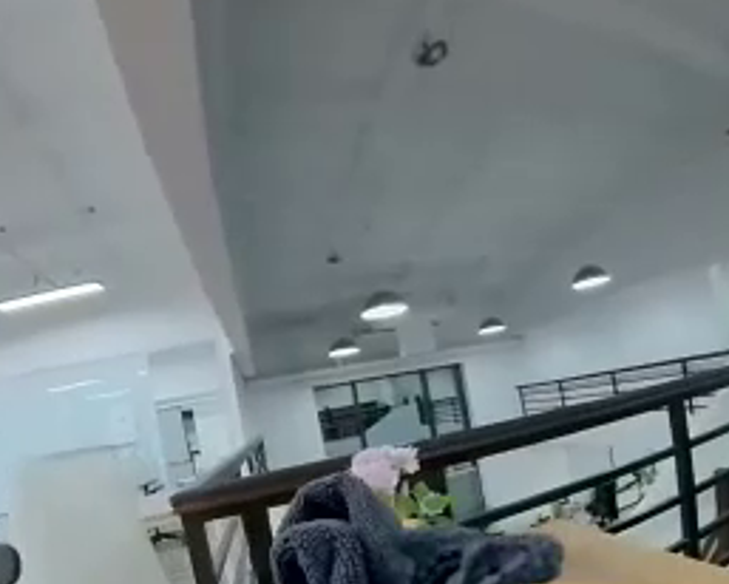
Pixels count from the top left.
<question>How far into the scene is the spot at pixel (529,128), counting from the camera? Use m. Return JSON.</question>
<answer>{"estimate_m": 3.71}</answer>
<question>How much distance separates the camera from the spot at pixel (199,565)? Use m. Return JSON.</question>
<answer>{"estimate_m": 0.79}</answer>
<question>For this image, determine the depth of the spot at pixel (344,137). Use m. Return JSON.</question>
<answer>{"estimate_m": 3.52}</answer>
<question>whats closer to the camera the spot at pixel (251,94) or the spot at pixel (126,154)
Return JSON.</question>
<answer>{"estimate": "spot at pixel (251,94)"}</answer>
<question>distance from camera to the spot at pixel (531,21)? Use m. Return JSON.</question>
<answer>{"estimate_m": 2.61}</answer>
